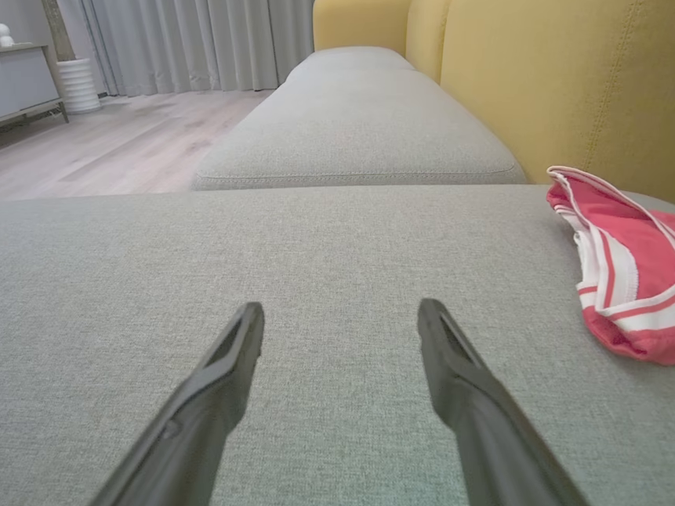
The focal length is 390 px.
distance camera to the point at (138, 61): 352 centimetres
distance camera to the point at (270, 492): 15 centimetres
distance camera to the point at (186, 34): 341 centimetres
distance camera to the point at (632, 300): 21 centimetres
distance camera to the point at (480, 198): 40 centimetres
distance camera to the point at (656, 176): 53 centimetres
